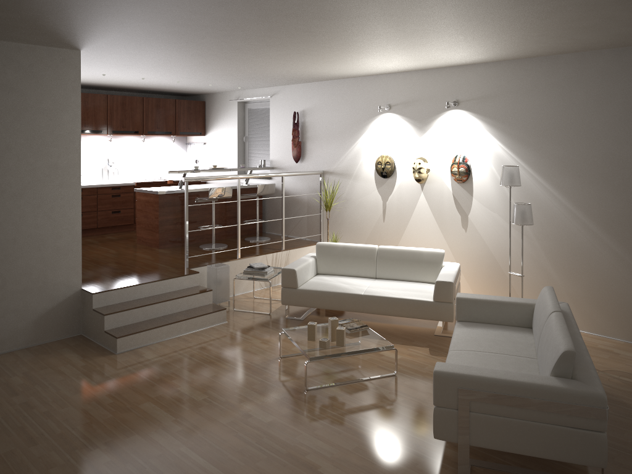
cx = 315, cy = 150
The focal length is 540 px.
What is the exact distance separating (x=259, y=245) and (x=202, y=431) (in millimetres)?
4103

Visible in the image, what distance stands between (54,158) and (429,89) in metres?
4.23

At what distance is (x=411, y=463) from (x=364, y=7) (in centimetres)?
286

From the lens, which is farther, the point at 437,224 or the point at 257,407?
the point at 437,224

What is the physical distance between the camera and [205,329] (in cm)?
549

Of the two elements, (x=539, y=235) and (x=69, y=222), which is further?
(x=539, y=235)

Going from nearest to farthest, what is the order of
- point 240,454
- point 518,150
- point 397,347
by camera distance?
point 240,454
point 397,347
point 518,150

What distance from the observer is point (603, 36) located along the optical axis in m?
4.61

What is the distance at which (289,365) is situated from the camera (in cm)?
458

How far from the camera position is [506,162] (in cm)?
594

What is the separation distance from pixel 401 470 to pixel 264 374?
1.59 metres

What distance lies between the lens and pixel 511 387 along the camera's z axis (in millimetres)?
2952

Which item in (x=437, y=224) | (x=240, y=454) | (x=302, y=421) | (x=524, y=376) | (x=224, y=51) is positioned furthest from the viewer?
(x=437, y=224)

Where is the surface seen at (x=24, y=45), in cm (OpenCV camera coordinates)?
(-267, -97, 497)

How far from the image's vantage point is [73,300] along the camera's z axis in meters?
5.30

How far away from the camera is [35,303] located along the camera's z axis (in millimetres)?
5044

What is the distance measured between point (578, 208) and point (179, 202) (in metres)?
5.05

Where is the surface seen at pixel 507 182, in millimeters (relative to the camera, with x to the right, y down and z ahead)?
(1877, 318, 5293)

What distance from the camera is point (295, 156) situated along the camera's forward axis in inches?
321

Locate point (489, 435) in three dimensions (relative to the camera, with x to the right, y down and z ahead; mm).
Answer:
(962, 1577, 2992)

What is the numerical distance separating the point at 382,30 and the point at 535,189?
2.63m

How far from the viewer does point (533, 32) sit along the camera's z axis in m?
4.46

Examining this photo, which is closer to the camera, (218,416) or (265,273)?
(218,416)
